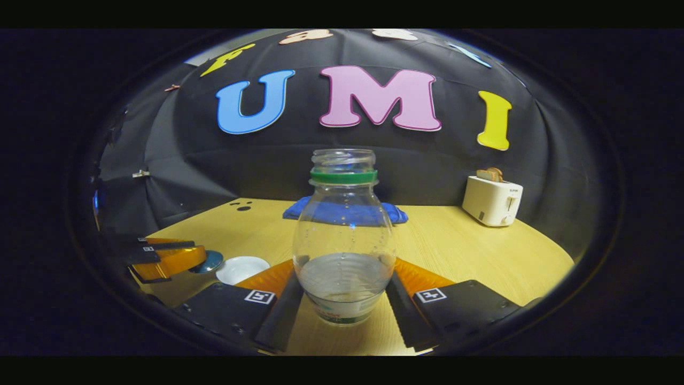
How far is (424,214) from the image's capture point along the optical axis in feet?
1.81

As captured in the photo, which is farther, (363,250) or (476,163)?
(476,163)

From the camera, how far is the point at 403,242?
375mm

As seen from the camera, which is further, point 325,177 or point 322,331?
point 322,331

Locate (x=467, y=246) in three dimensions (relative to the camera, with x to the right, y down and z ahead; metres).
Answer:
(0.308, 0.101, 0.327)

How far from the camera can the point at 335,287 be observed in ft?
0.31

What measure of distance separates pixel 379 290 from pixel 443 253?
296 mm

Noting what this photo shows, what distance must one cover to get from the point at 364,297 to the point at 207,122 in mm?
908

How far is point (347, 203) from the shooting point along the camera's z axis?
0.09 meters

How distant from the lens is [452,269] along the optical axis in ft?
0.85

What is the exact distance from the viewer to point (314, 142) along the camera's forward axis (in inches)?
23.34

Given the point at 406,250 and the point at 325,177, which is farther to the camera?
the point at 406,250

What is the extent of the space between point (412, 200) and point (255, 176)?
0.67 meters

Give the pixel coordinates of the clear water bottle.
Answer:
[343,240]

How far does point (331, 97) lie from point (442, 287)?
654 millimetres

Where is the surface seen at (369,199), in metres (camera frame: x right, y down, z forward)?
(0.017, -0.006, 0.094)

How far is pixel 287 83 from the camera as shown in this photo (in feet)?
1.58

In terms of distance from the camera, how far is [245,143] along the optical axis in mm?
622
